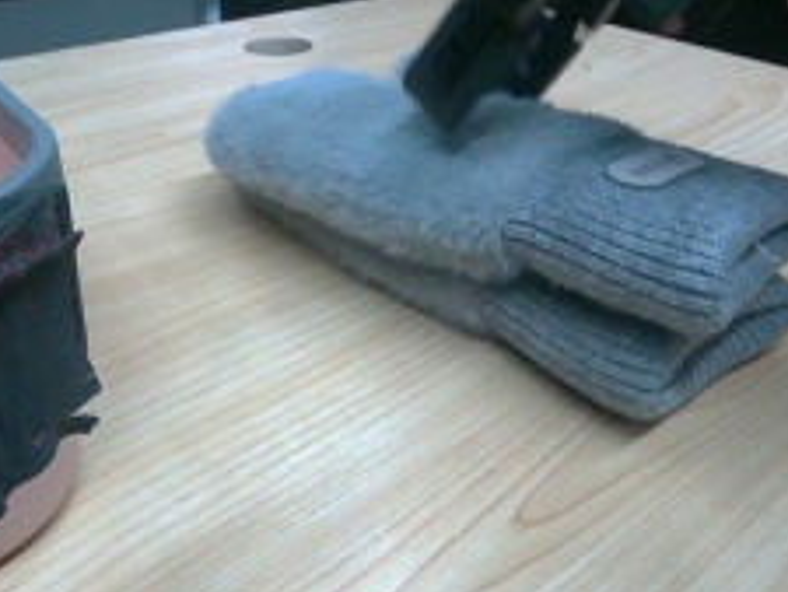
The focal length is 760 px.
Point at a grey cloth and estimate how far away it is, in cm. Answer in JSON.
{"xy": [548, 197], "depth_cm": 21.2}
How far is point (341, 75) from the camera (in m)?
0.305
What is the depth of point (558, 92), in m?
0.462
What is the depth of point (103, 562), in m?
0.169
